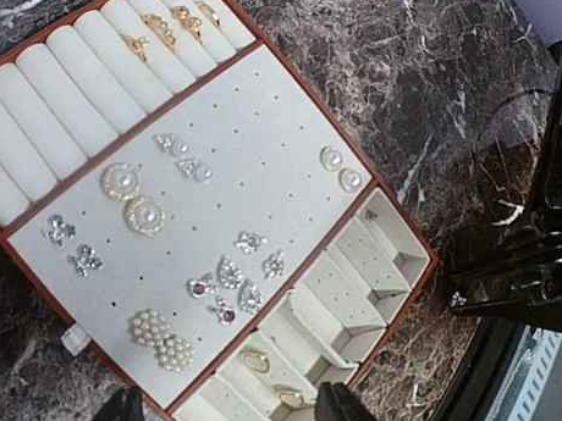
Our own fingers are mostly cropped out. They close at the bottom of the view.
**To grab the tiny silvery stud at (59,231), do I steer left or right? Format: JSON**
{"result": "left"}

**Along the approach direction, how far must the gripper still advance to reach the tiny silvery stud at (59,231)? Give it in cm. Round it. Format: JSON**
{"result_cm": 6}

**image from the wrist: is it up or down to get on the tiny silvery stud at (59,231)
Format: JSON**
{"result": "up"}

